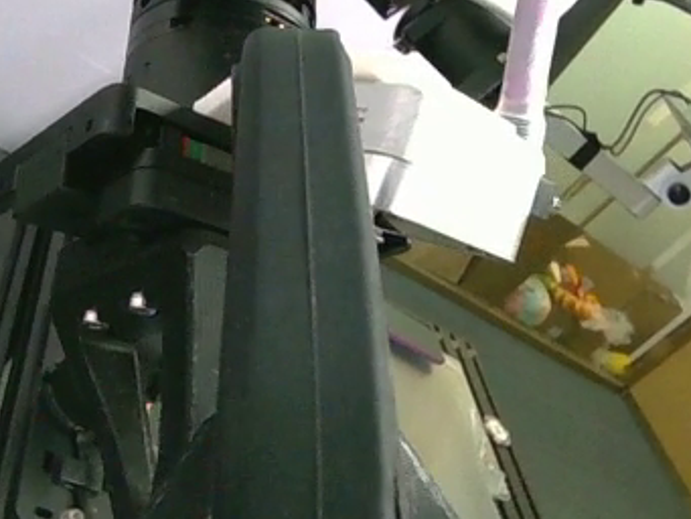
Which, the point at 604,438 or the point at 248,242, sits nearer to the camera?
the point at 248,242

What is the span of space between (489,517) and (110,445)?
67.5 cm

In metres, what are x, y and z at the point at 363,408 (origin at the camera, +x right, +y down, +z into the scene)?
(0.001, 0.013, 0.070)

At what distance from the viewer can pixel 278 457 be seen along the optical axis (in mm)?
67

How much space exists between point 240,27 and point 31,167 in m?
0.07

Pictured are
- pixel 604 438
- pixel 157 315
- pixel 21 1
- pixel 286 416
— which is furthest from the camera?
pixel 604 438

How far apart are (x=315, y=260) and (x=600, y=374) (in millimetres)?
4027

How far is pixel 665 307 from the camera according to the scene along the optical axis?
3.75 metres

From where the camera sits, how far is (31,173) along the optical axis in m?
0.19

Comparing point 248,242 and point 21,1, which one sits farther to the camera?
point 21,1

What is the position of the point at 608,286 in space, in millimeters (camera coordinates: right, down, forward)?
(1156, 114, 3606)

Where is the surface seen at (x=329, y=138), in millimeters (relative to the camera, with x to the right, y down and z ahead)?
(-2, -13, 86)

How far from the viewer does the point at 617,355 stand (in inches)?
152.76

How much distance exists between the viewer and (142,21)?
0.722 ft

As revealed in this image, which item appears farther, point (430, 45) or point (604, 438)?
point (604, 438)

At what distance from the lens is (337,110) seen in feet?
0.29

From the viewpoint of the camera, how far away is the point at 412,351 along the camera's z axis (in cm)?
94.7

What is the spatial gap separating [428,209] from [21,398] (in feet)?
1.49

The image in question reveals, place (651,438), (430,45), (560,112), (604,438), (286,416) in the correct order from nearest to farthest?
(286,416) < (430,45) < (560,112) < (604,438) < (651,438)

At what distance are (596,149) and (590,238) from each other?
2.69m

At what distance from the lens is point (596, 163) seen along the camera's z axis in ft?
2.74

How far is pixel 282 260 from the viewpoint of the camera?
0.253 feet

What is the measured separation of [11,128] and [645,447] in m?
3.33
